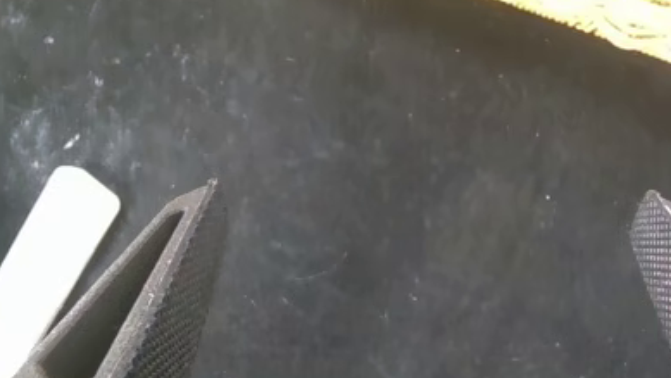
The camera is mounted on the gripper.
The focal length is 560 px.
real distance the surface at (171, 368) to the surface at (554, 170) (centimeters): 19.7
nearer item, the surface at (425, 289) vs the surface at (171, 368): surface at (171, 368)
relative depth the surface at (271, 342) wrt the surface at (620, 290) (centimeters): 4.6
